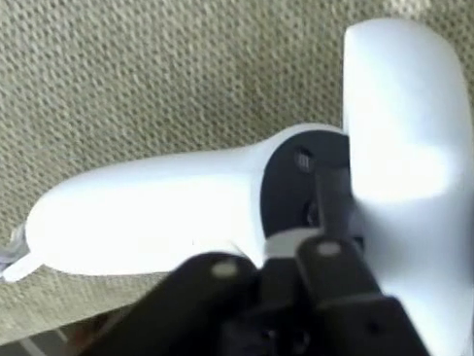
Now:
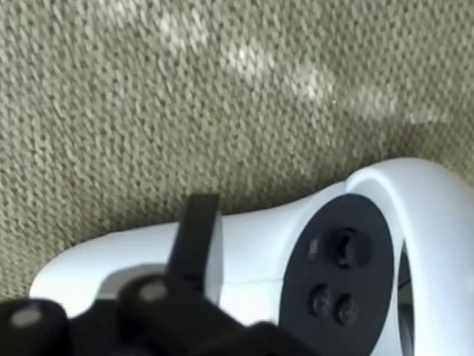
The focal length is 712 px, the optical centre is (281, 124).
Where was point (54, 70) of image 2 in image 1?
[248, 19]
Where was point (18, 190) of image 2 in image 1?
[217, 123]
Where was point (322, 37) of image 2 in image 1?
out of view
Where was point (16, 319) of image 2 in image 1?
on the gripper
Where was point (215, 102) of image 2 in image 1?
hidden
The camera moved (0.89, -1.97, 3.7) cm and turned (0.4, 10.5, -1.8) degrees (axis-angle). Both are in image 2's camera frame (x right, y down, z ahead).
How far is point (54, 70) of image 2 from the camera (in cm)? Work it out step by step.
Same point in image 1: (248, 19)
Lens distortion: small
Without the rotation = (248, 19) rotated by (-0.4, -10.5, 1.8) degrees = (118, 18)
Parallax in x = 118 - 54 = 64 px
Pixels from centre = 118 - 281 = -163 px
Depth = (focal length * move right - pixels from centre * move ahead) / parallax = (712 * 0.89 - (-163) * 3.7) / 64 = (633.68 - (-603.1)) / 64 = 1236.78 / 64 = 19.3 cm
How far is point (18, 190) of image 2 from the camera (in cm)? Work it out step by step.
Same point in image 1: (217, 123)
Lens distortion: small
Without the rotation = (217, 123) rotated by (-0.4, -10.5, 1.8) degrees = (82, 124)
Parallax in y = 124 - 190 = -66 px
Pixels from centre = 124 - 124 = 0 px
Depth = (focal length * move down - pixels from centre * move ahead) / parallax = (712 * (-1.97) - 0 * 3.7) / (-66) = (-1402.64 - 0) / (-66) = -1402.64 / (-66) = 21.3 cm
